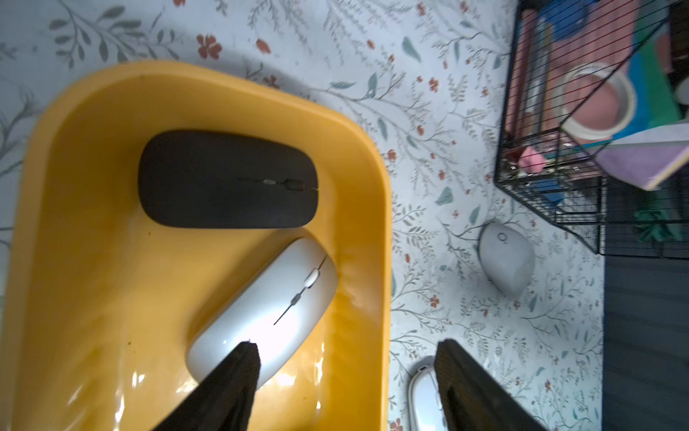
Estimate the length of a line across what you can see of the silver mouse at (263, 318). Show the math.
True span ≈ 5.5 cm
Edges: (239, 293), (296, 351)
Apparent span = √((296 − 239)² + (351 − 293)²) = 81 px
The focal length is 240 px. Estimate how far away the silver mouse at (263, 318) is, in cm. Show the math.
Distance = focal length × true span / apparent span = 240 × 5.5 / 81 = 16.3 cm
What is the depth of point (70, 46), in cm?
13.5
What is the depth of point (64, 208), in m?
0.096
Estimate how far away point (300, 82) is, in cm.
20.2
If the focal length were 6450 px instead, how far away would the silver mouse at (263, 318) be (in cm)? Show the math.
Distance = focal length × true span / apparent span = 6450 × 5.5 / 81 = 438.0 cm
